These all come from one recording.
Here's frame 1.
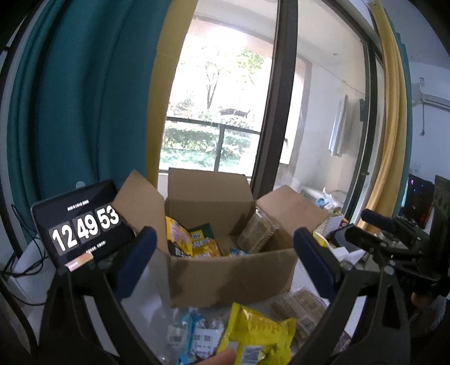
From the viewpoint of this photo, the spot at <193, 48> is 149.4 centimeters away.
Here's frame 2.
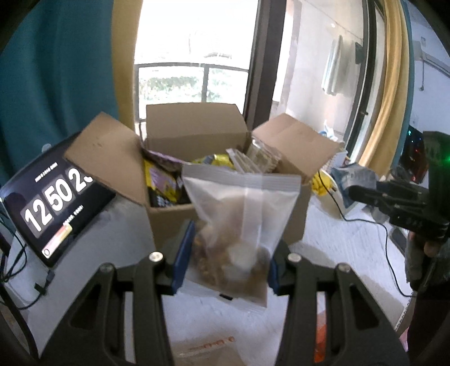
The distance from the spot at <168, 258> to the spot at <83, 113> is 34.7 centimeters.
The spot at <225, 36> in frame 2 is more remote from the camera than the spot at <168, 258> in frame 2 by 42.3 centimeters.
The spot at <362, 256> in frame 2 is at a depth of 28.0 centimeters.
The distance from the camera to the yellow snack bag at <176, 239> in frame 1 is 34.7 centimeters.
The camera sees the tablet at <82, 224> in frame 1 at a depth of 28.0 centimeters.
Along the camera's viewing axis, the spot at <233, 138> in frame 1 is 206.2 centimeters out.
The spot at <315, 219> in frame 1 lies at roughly 37.1 centimeters from the camera.
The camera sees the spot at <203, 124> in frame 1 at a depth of 188.4 centimeters.
